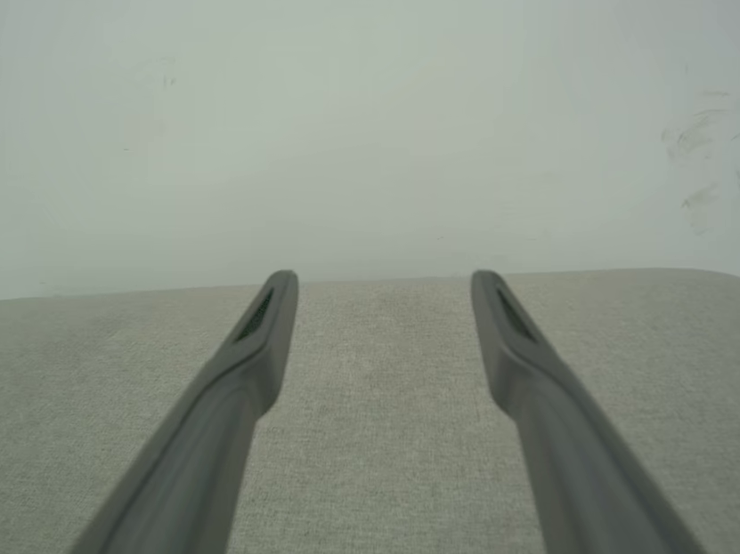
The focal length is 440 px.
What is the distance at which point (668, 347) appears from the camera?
13.45 inches

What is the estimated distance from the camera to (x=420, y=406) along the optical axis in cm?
30.6

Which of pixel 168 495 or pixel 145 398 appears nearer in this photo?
pixel 168 495

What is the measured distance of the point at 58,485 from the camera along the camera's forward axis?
278 mm

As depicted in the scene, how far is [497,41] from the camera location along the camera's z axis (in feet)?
1.828

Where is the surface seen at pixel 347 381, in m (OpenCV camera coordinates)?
(-0.017, 0.080, 0.336)

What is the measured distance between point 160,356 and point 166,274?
1.422ft

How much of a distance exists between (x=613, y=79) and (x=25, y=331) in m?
0.787

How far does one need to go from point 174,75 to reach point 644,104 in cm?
67.1

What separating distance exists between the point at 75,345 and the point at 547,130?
2.069 ft

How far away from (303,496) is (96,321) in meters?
0.363

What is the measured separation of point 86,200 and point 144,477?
2.750ft

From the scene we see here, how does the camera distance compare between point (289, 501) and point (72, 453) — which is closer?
point (289, 501)

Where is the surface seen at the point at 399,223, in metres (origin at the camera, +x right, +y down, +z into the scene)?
(0.046, -0.086, 0.684)

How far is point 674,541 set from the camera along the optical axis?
52mm

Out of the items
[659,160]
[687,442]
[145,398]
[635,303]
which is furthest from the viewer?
[659,160]

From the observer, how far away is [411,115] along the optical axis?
2.007 feet

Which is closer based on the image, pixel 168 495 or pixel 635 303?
pixel 168 495

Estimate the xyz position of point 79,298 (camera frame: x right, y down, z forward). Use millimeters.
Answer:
(-384, 28, 574)

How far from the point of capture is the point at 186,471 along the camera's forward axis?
6.5 centimetres

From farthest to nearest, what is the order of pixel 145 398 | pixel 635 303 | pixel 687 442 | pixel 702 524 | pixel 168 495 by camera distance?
pixel 635 303
pixel 145 398
pixel 687 442
pixel 702 524
pixel 168 495

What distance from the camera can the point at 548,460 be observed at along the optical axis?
0.067 meters

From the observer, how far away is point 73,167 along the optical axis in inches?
28.45
